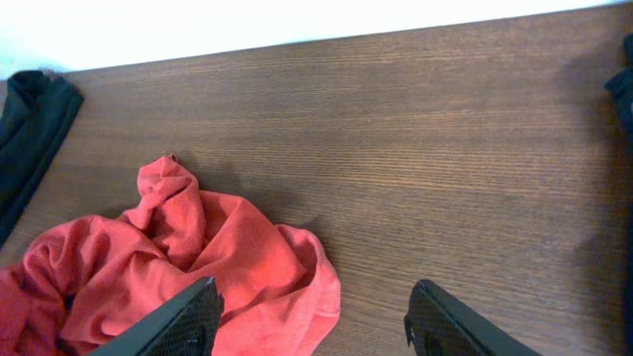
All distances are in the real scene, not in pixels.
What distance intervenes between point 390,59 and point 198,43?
0.734ft

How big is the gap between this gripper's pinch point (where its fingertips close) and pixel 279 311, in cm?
13.0

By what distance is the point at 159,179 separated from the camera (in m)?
0.323

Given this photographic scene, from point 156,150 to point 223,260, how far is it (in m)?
0.198

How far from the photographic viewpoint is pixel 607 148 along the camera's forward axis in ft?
0.676

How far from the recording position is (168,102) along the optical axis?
0.385 meters

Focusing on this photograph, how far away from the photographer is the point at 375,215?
0.251 m

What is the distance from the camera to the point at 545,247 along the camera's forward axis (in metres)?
0.203

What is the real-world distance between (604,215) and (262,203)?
0.246 m

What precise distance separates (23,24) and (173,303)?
50.6cm

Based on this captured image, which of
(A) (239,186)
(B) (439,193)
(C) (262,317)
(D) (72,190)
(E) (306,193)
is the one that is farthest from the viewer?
(D) (72,190)

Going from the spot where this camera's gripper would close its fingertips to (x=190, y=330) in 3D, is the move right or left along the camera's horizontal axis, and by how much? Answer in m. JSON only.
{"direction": "left", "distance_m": 0.029}

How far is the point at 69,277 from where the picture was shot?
323 mm

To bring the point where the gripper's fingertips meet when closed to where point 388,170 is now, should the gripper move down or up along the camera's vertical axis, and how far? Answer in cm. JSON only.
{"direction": "up", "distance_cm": 4.0}

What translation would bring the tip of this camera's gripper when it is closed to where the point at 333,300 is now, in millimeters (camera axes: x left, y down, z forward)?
(-14, 49, 124)

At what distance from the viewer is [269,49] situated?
1.139 ft

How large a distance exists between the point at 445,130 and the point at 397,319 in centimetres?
14.6

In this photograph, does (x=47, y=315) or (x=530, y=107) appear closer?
(x=530, y=107)

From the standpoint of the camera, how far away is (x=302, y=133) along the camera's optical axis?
0.298 meters

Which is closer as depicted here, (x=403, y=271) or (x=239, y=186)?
(x=403, y=271)

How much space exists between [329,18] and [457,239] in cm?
22.1

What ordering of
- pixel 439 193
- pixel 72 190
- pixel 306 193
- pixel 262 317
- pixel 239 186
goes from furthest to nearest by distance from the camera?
1. pixel 72 190
2. pixel 239 186
3. pixel 306 193
4. pixel 439 193
5. pixel 262 317

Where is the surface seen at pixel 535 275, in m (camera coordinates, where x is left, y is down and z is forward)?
(-0.140, 0.062, 0.200)

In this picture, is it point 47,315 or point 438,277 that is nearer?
point 438,277

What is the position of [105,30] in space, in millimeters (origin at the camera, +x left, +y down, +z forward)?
(247, -174, 376)

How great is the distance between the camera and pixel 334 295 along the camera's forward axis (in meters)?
0.218

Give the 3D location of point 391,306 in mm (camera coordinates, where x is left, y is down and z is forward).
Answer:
(-55, 91, 227)
